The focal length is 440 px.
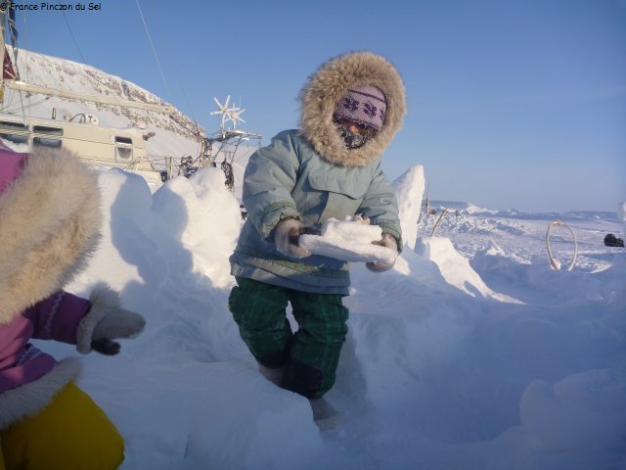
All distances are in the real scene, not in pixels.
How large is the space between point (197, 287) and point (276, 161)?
3.55 ft

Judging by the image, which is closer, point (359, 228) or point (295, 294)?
point (359, 228)

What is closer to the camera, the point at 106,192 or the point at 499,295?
the point at 106,192

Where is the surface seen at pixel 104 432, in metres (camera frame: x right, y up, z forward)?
(-0.45, -0.43, 0.95)

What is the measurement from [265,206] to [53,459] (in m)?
0.89

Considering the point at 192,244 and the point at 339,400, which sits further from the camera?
the point at 192,244

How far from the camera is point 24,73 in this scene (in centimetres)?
3212

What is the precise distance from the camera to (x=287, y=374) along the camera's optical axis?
1674mm

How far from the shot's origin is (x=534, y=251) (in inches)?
368

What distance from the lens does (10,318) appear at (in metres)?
0.88

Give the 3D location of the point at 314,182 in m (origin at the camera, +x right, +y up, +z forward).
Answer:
(0.01, 0.20, 1.64)

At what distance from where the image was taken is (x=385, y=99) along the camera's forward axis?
1734 millimetres

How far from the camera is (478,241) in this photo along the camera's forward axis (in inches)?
439

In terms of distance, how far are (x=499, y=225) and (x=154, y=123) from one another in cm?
3510

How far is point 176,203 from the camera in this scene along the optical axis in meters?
2.84

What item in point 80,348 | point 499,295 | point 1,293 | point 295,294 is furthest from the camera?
point 499,295

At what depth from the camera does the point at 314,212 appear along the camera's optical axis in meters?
1.69

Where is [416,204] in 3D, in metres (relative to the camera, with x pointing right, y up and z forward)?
(1.08, 0.32, 4.58)

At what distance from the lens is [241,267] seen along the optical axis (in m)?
1.72

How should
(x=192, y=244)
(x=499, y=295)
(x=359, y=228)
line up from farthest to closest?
1. (x=499, y=295)
2. (x=192, y=244)
3. (x=359, y=228)

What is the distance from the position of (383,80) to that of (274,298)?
37.4 inches

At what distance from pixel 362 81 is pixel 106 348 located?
1.27 metres

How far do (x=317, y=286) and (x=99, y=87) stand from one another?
46506mm
